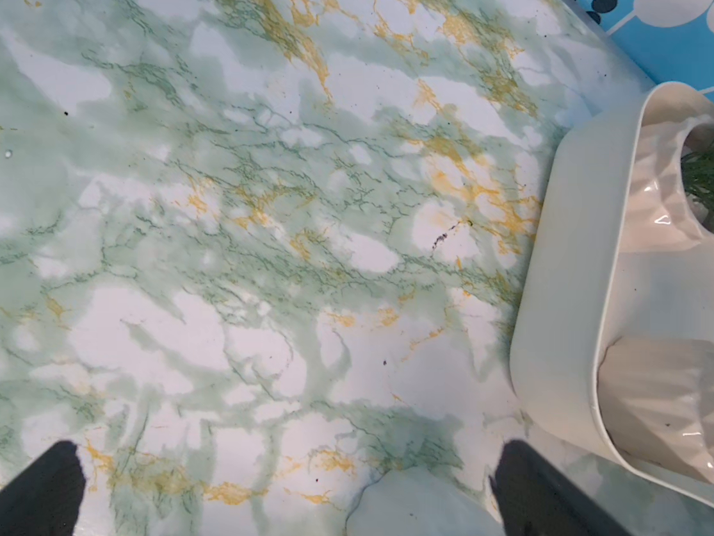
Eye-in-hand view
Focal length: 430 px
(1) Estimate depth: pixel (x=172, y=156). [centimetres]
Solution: 24.4
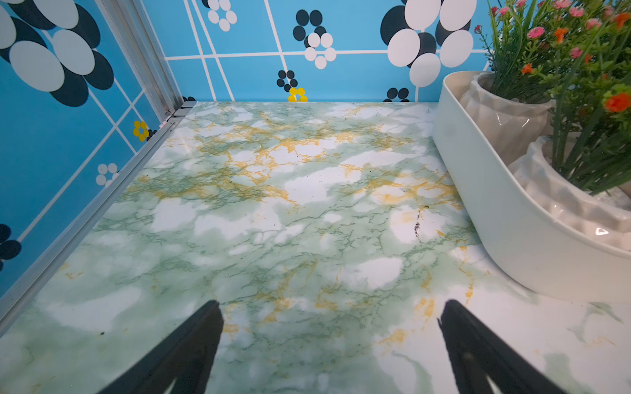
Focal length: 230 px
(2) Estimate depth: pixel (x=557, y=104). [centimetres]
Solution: 14.8
